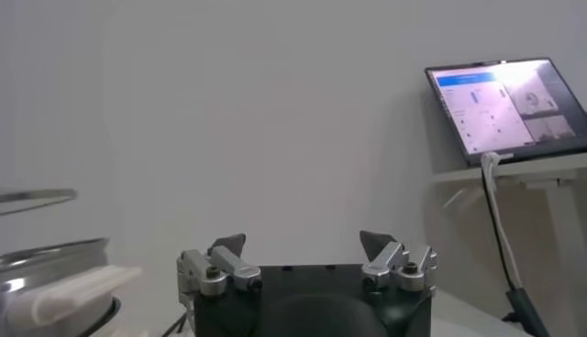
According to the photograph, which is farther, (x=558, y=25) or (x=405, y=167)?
(x=558, y=25)

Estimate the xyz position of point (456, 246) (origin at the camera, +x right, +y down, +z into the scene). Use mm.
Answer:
(370, 167, 691)

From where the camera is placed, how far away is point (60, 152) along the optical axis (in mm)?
598

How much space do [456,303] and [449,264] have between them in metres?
0.23

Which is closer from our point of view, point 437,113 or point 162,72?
point 162,72

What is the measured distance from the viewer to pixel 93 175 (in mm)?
607

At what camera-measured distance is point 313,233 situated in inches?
25.72

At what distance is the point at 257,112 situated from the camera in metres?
0.65

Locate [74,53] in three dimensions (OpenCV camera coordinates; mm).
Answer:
(-447, -244, 605)

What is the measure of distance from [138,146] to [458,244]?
2.413 feet

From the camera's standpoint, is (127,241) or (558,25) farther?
(558,25)

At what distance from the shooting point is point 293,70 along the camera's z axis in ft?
2.19

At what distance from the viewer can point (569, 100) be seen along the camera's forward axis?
0.69 meters

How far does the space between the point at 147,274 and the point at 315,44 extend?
0.61 meters

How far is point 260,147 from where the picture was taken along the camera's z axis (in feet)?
2.13

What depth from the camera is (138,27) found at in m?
0.62

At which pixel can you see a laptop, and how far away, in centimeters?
(500, 109), 65.8 centimeters

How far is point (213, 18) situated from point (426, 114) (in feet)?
1.72
